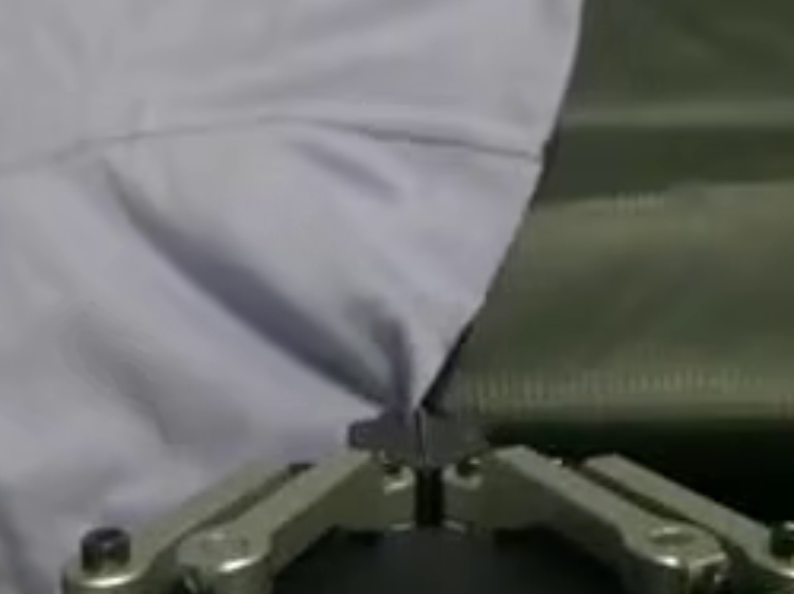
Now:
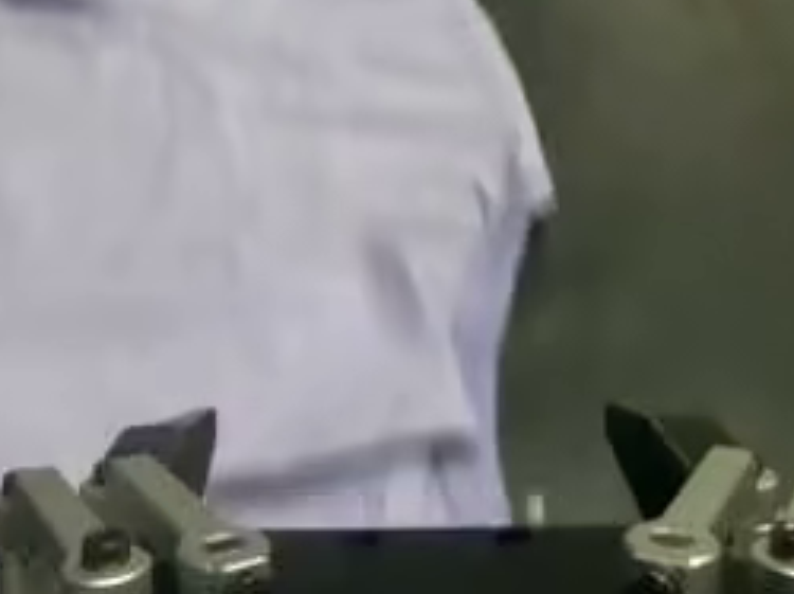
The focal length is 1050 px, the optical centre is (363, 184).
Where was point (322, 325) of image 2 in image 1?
out of view
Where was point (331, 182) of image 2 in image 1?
out of view
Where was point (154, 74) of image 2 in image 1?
out of view
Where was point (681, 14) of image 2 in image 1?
out of view
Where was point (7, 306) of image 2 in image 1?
out of view
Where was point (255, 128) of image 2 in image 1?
out of view
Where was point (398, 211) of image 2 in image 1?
out of view
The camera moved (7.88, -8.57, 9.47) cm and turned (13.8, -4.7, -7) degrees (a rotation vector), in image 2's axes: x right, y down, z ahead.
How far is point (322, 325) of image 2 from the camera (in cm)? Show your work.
In image 1: out of view, so can't triangulate
Estimated depth: about 32.9 cm
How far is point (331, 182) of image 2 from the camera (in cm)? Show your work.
In image 1: out of view, so can't triangulate
Estimated depth: about 38.4 cm
